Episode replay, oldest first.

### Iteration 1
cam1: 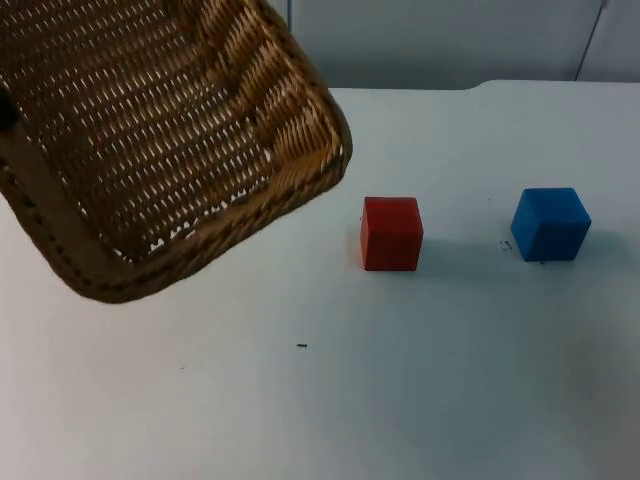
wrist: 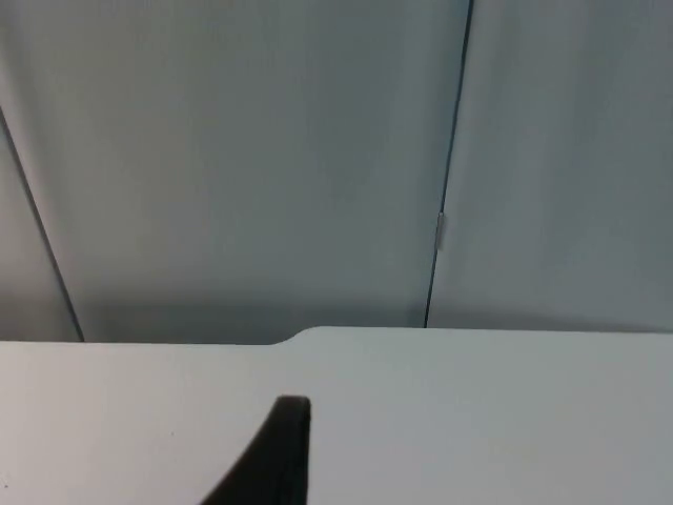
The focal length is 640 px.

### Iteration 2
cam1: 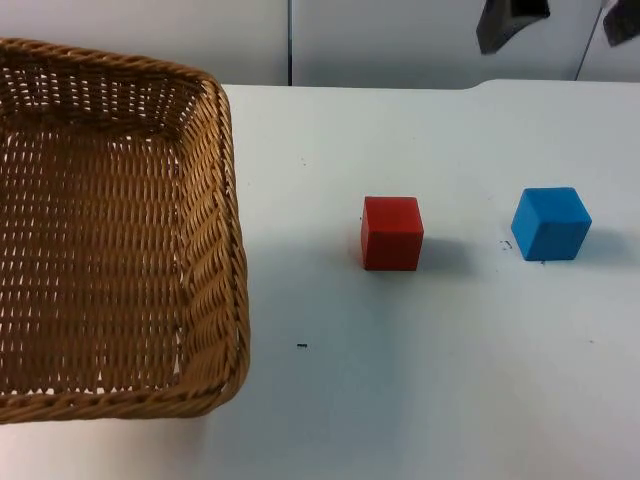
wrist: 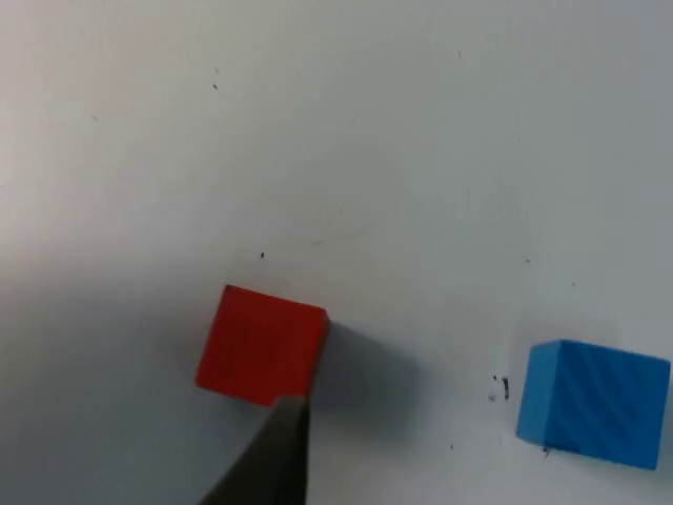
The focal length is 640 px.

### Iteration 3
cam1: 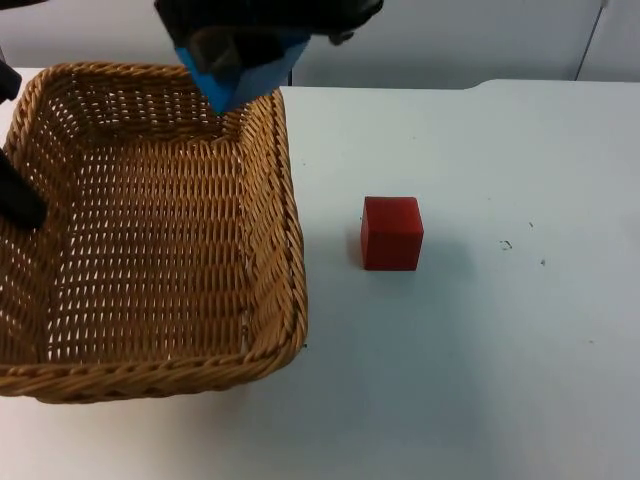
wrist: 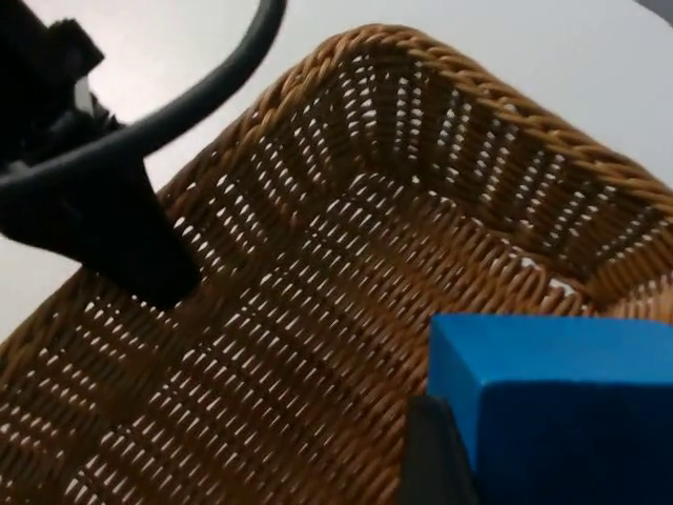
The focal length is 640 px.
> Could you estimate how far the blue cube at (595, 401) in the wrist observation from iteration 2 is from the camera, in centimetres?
~28cm
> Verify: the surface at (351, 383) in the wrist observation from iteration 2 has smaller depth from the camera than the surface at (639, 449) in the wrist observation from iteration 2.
No
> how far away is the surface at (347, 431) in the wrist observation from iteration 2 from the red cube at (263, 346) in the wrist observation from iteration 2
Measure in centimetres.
~7cm
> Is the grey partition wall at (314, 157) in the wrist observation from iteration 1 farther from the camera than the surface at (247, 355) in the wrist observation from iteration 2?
Yes
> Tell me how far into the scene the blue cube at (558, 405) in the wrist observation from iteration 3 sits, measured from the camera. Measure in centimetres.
~10cm
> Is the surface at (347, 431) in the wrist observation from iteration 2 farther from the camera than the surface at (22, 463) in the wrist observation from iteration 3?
Yes
